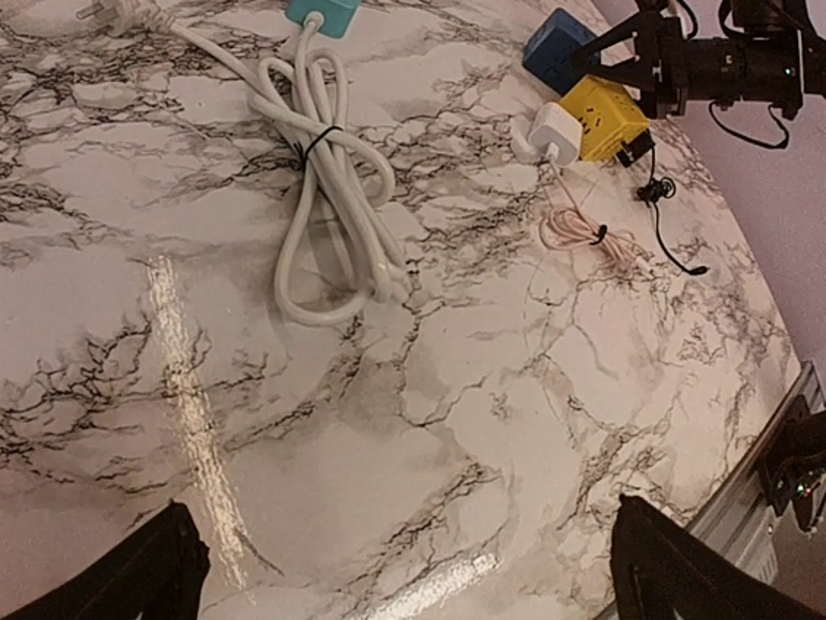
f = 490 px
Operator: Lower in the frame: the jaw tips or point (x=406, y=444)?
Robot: The jaw tips
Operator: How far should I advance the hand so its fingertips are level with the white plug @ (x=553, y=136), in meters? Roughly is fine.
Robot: Roughly 0.34 m
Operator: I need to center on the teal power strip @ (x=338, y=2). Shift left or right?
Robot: Left
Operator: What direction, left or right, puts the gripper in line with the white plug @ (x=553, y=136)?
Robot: Right
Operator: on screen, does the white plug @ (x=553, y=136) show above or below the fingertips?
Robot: Above
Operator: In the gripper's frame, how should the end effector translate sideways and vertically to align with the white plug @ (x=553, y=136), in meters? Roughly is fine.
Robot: 0.12 m to the right, 0.03 m up
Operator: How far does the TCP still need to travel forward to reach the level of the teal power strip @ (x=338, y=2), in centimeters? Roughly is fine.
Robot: Roughly 31 cm
